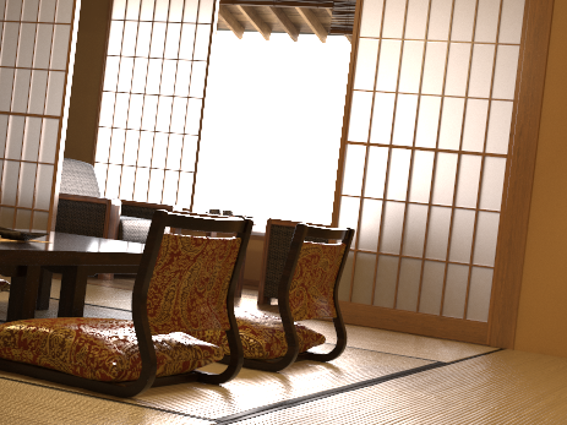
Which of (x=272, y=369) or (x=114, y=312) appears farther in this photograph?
(x=114, y=312)

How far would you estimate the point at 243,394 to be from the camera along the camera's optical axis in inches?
133

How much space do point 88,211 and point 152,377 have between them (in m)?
4.22

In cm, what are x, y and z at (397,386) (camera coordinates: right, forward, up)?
(41, 390, -63)

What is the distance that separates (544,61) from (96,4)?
449cm

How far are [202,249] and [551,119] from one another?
2835mm

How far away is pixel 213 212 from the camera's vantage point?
24.2 feet

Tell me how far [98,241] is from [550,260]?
2288 millimetres

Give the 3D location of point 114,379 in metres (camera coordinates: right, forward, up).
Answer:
(-0.48, 3.15, -0.48)

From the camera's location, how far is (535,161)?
555cm

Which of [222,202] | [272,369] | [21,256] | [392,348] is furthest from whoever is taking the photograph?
[222,202]

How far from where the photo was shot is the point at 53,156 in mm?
10399

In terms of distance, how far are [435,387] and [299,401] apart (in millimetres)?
763

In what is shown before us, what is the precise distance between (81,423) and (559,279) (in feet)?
10.9

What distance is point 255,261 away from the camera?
8.14 meters

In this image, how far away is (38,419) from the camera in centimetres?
273

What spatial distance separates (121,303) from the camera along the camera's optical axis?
579 centimetres

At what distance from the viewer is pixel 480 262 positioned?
857 centimetres

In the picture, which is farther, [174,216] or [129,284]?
[129,284]

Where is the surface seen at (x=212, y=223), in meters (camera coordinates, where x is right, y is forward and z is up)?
(-0.21, 3.28, -0.03)

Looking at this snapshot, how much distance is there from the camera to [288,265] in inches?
154

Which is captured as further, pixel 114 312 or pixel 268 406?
pixel 114 312

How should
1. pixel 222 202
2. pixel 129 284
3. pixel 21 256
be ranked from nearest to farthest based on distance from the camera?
pixel 21 256
pixel 129 284
pixel 222 202
